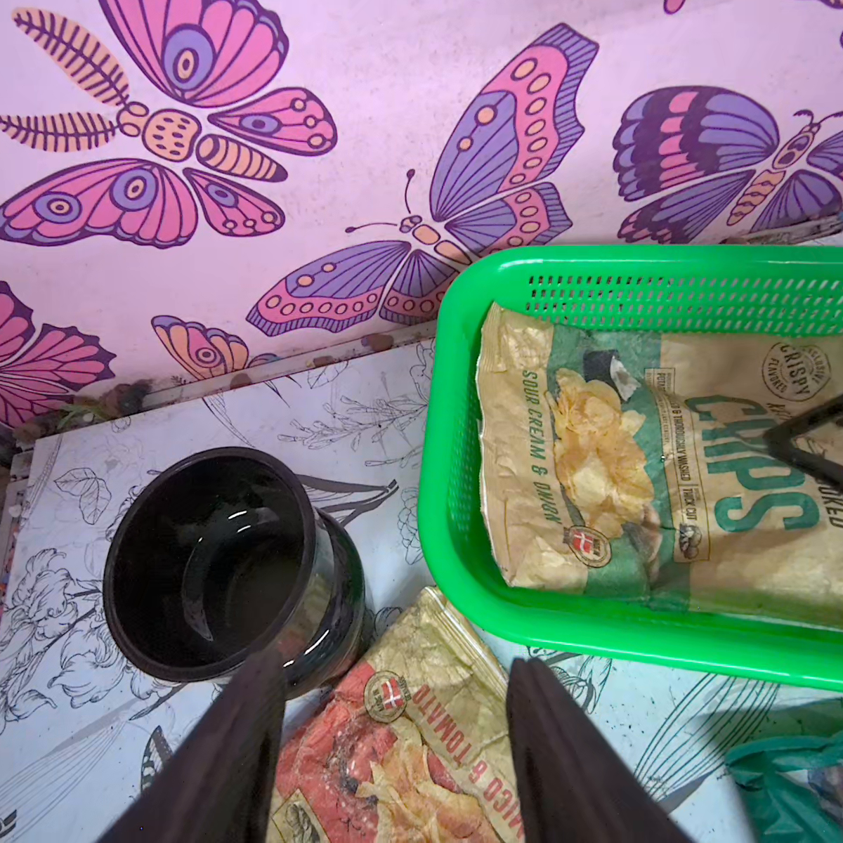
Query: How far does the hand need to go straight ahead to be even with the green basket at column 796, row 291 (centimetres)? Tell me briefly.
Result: Estimated 26.8 cm.
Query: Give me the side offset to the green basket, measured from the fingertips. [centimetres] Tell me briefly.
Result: Probably 27.9 cm to the right.
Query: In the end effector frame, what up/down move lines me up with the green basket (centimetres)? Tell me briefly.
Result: A correction of 1.0 cm up.
